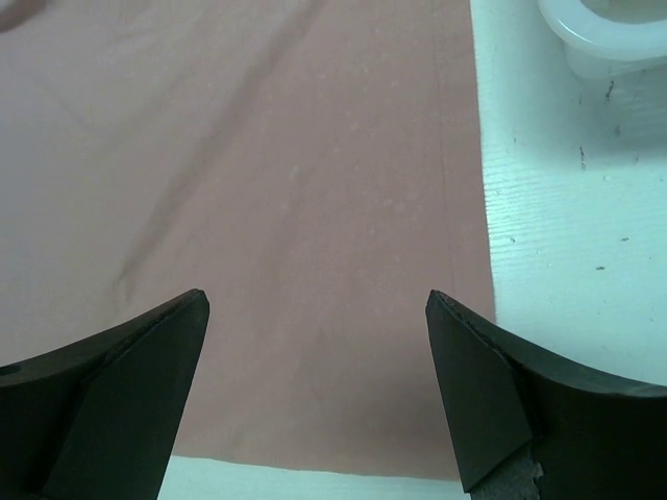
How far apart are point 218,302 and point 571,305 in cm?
24.5

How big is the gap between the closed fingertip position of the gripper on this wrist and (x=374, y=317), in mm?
138

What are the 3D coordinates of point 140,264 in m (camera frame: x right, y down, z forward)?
(-0.163, 0.007, 0.341)

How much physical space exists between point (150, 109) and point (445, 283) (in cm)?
28.7

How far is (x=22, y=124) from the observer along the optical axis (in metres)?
0.396

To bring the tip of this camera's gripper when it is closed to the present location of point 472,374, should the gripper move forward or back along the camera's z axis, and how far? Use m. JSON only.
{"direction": "back", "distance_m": 0.045}

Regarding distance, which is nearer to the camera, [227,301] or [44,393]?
[44,393]

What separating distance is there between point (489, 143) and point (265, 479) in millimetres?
283

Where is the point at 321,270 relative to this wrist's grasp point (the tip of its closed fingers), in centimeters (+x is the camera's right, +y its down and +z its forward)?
(-0.3, -0.6, 14.6)

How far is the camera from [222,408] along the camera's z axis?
30.8 centimetres

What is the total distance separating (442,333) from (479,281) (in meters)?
0.144

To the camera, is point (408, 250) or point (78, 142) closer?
point (408, 250)

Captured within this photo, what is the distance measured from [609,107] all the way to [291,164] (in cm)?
21.2

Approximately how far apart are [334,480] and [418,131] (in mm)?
249

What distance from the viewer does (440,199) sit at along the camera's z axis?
275 mm

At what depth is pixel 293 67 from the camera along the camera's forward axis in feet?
1.034

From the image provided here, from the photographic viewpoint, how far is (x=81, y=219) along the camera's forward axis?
0.364 metres

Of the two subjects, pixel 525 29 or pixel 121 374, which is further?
pixel 525 29

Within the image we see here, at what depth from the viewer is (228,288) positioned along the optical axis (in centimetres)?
31.5

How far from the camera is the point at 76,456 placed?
7.5 cm

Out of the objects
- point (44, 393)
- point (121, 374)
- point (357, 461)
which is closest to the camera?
point (44, 393)

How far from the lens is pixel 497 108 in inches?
10.59

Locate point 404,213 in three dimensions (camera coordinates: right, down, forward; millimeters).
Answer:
(49, -30, 281)

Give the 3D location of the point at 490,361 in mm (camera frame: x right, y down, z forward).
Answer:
(36, 24, 92)

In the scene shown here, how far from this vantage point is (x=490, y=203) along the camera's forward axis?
0.265 m

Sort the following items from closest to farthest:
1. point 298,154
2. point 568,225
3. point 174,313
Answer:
point 174,313, point 568,225, point 298,154

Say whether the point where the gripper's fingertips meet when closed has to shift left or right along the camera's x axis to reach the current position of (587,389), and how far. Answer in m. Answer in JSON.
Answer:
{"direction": "right", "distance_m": 0.047}
